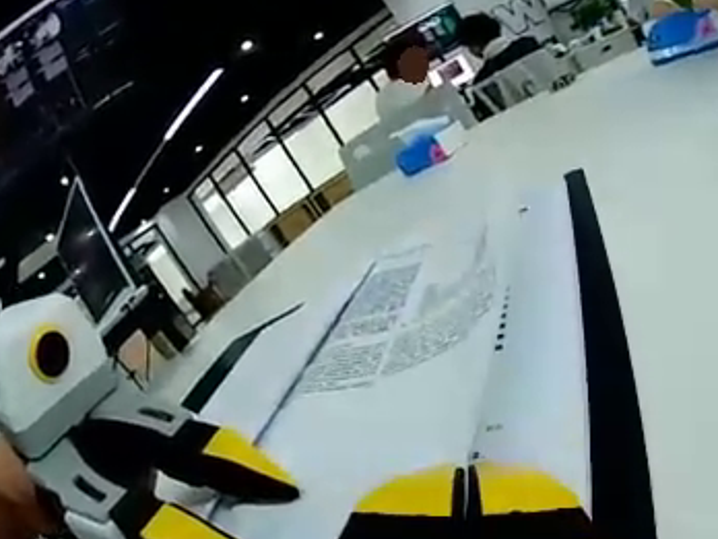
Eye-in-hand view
<question>The top page located at (423, 337) and the point at (459, 368): which is further from the camera?
(A) the top page located at (423, 337)
(B) the point at (459, 368)</question>
<answer>A</answer>
<question>What's the camera depth reading for the point at (199, 199)?
(A) 3192 mm
(B) 1685 mm
(C) 6045 mm
(D) 11448 mm</question>
<answer>C</answer>
<question>How far is the point at (483, 36) from me, looking through this camera?
(A) 531 mm
(B) 2035 mm
(C) 1039 mm</question>
<answer>B</answer>
<question>Looking at this photo, would you say the point at (475, 240) is nearer to the camera than the point at (186, 244)?
(A) No
(B) Yes</question>
<answer>B</answer>
<question>how far is it the point at (483, 36) to the top page located at (423, 337)
(A) 2300 mm
(B) 1513 mm</question>
<answer>A</answer>
<question>I want to know how far the point at (537, 261) is from the camera.
(A) 107 mm
(B) 158 mm
(C) 233 mm</question>
<answer>C</answer>
